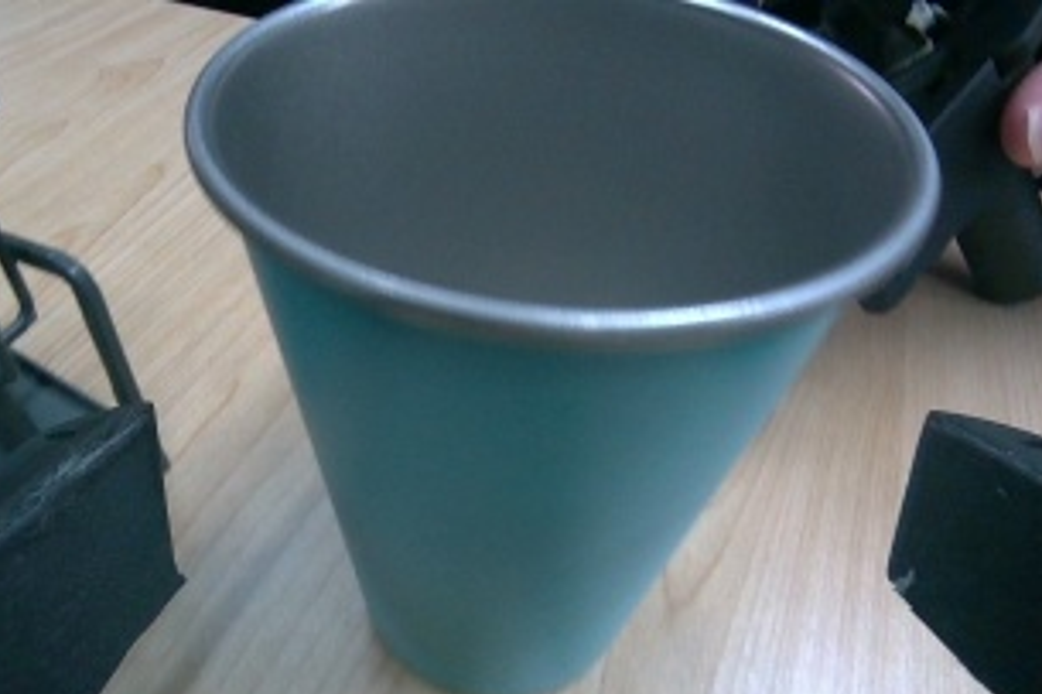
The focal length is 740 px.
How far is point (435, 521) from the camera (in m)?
0.094
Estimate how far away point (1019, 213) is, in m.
0.220
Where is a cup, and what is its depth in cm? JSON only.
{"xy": [541, 360], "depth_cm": 6.5}
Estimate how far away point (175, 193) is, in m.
0.271
